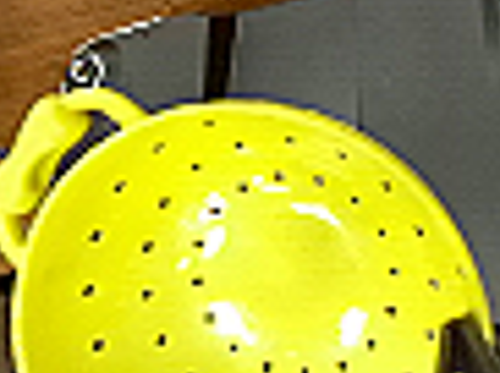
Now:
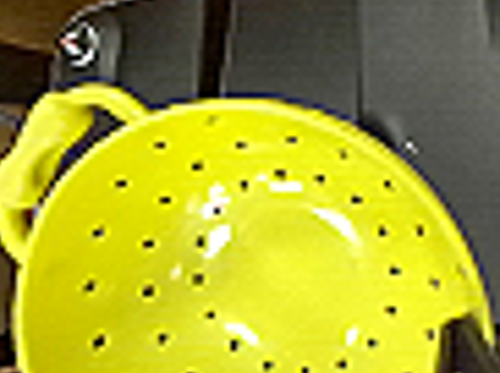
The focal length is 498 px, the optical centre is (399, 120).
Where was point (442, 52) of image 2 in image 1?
[441, 78]
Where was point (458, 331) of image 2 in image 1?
on the gripper
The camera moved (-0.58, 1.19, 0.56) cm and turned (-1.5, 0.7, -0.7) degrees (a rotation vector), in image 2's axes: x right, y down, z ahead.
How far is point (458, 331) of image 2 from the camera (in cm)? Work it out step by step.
Same point in image 1: it moves with the camera, so can't triangulate
Depth by eye ≈ 11.1 cm
